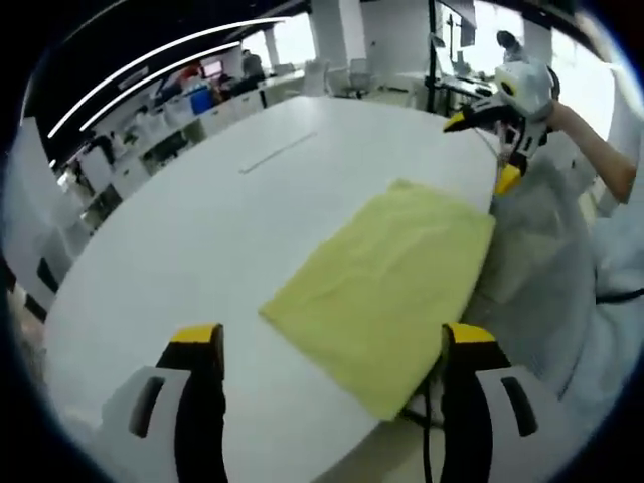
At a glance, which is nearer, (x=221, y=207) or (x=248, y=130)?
(x=221, y=207)

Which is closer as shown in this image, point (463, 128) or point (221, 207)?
point (463, 128)

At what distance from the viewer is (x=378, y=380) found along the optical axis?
19.1cm

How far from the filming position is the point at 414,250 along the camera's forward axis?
0.30 m

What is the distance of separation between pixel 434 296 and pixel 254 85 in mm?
2928

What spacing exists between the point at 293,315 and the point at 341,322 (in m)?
0.06

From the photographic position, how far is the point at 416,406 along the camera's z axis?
165mm

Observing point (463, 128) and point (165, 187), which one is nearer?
point (463, 128)

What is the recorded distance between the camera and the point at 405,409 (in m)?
0.17

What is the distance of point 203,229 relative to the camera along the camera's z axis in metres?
0.41

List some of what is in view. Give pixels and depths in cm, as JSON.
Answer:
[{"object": "yellow folded garment", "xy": [387, 273], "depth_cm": 28.4}]

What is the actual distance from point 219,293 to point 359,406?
25.9 cm

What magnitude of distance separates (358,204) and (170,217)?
0.50 m

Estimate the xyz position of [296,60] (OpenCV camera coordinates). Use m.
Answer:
(-0.961, -4.943, 4.441)

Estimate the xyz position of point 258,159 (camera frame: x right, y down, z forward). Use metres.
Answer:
(-0.216, -0.230, 0.582)

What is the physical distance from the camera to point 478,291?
0.25 metres

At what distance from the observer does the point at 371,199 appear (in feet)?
1.29

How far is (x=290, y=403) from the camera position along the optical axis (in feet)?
0.62
